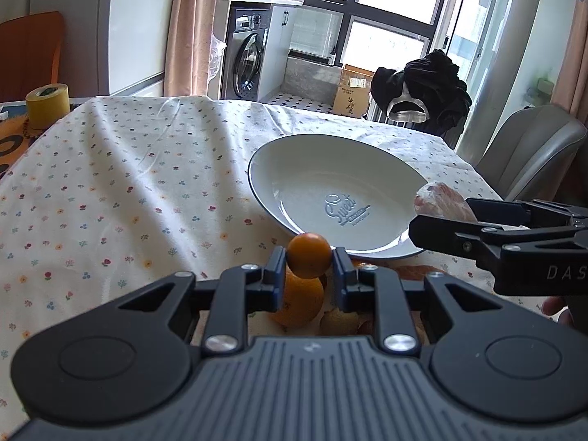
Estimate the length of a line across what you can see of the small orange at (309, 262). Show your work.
Actual size ≈ 2.3 cm
Edges: (307, 233), (311, 278)
Size in pixels = √((311 - 307)² + (278 - 233)²) = 45 px
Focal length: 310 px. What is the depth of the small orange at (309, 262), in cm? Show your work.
Depth = focal length × actual size / size in pixels = 310 × 2.3 / 45 = 15.8 cm
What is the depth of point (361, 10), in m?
2.427
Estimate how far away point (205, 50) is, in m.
1.183
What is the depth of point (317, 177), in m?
0.356
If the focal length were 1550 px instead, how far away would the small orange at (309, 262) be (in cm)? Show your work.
Depth = focal length × actual size / size in pixels = 1550 × 2.3 / 45 = 79.2 cm
